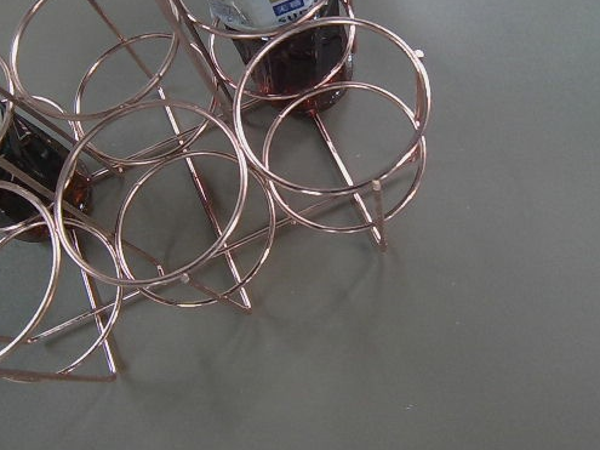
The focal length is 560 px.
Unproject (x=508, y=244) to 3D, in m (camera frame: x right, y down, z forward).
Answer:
(0.123, 0.012, 0.328)

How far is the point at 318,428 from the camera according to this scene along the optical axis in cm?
31.8

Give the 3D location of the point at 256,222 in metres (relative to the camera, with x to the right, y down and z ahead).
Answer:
(-0.028, -0.002, 0.360)

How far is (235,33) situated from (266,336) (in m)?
0.173

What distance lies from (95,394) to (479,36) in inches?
13.13

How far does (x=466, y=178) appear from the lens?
344 mm

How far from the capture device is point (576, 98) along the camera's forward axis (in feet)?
1.138

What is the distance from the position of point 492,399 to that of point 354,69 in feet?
0.738

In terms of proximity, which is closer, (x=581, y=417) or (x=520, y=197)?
(x=581, y=417)

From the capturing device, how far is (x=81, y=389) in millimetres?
348

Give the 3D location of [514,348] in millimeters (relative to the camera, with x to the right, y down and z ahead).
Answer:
(120, 69, 311)

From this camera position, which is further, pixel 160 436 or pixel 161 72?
pixel 160 436

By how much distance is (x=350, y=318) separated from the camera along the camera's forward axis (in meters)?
0.332

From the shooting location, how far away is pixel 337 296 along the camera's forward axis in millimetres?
337

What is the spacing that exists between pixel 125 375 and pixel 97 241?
0.089 meters

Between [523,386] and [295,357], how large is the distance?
128 mm

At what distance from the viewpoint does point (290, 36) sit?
0.278 meters

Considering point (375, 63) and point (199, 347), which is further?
point (375, 63)

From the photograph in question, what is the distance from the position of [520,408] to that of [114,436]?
0.757ft

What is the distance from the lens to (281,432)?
1.052ft

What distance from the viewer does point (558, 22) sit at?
14.33 inches

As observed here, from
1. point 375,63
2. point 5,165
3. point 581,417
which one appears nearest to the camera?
point 5,165

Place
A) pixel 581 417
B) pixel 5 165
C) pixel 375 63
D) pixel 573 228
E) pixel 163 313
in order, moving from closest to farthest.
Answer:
pixel 5 165 → pixel 581 417 → pixel 573 228 → pixel 163 313 → pixel 375 63
